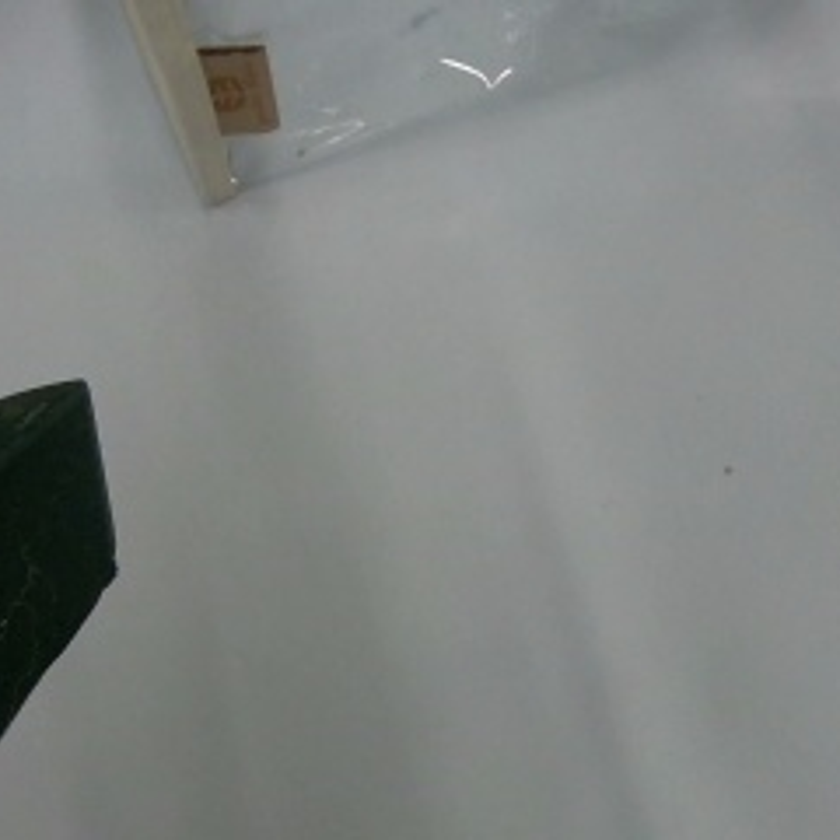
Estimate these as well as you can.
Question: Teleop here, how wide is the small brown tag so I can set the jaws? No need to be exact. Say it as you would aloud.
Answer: Seventeen millimetres.

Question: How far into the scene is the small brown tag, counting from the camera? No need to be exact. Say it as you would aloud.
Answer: Two hundred millimetres.

